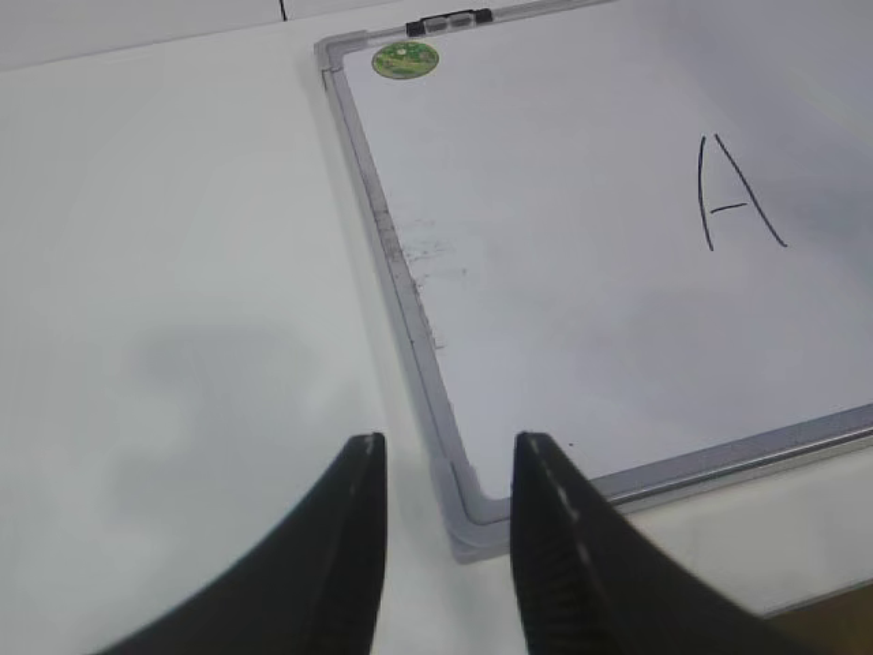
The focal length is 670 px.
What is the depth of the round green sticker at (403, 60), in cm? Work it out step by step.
True size ≈ 5.5 cm
Edge pixels: (373, 60), (438, 60)
Apparent size = 438 − 373 = 65 px
Distance = focal length × true size / apparent size = 670 × 5.5 / 65 = 56.7 cm
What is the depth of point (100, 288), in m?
0.428
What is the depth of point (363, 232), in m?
0.447
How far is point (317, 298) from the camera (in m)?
0.413
